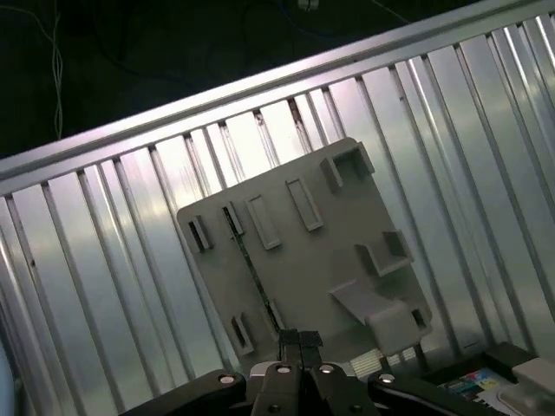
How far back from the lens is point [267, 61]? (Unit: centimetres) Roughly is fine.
119 cm
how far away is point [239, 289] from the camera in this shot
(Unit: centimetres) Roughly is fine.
36 cm
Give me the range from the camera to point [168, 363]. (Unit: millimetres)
359 mm
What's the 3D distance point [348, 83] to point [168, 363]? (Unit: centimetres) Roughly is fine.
36 cm
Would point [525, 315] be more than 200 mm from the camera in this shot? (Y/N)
Y
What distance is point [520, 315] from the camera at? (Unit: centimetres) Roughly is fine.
37 cm
